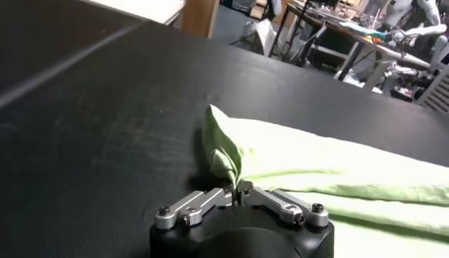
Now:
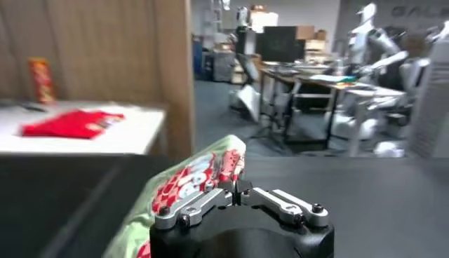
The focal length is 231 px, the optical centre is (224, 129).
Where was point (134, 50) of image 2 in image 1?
out of view
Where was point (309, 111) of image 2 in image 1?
[319, 66]
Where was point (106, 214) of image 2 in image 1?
[124, 54]
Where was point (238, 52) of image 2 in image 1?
out of view
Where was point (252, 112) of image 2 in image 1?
[263, 48]
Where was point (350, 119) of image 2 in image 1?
[360, 82]
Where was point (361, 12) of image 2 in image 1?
out of view
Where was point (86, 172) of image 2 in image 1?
[101, 18]
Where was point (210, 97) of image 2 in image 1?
[223, 23]
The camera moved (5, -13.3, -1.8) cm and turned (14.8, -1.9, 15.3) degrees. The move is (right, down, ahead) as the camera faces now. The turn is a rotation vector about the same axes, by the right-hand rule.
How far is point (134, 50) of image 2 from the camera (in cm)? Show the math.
Match in image 1: out of view, so can't triangulate
Depth by eye ≈ 129.4 cm
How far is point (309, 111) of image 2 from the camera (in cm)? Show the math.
Match in image 1: (319, 66)
Lens distortion: small
With the camera's turn undone = (319, 66) rotated by (-14.8, 1.9, -15.3) degrees = (312, 103)
Shift in y = 103 - 111 = -8 px, too small to triangulate
Depth by eye ≈ 400.7 cm
